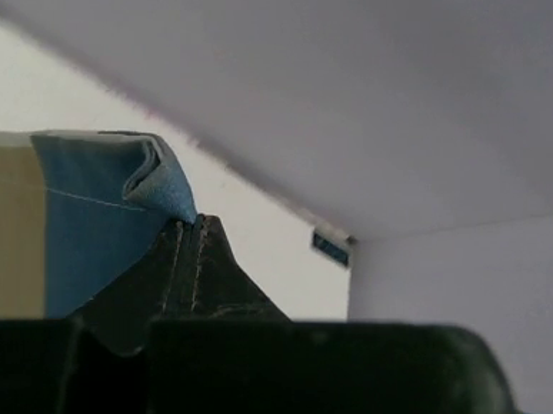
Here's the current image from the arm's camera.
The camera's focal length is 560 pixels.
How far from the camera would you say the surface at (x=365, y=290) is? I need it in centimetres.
101.1 cm.
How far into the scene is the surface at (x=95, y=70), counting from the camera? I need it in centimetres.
64.6 cm.
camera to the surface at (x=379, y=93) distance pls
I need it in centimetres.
63.3 cm.
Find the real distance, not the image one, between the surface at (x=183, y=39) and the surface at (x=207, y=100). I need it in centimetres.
11.2 cm.
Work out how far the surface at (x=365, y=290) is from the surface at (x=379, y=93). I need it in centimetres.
46.6 cm.
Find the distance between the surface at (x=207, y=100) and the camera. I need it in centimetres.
68.1 cm.
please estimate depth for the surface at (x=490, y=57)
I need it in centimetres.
56.0 cm.
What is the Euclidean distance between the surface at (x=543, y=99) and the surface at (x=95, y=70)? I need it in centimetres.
50.1 cm.
